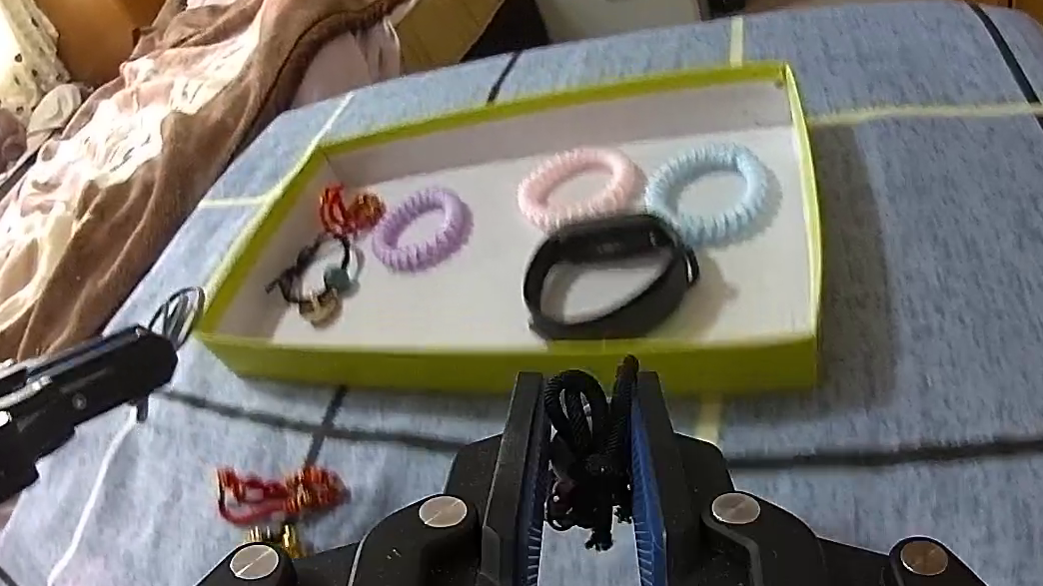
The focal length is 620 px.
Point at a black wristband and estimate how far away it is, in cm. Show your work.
Position in the image: (604, 241)
Edge pixels: (524, 281), (698, 272)
Apparent span = √((698 - 524)² + (281 - 272)²) = 174 px
Real span ≈ 6.8 cm
Depth = focal length · real span / apparent span = 620 · 6.8 / 174 = 24.2 cm
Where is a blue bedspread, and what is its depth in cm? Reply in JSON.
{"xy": [1015, 398], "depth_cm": 15.1}
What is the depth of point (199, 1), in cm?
168.4
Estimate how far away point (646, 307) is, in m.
0.210
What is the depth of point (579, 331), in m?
0.214
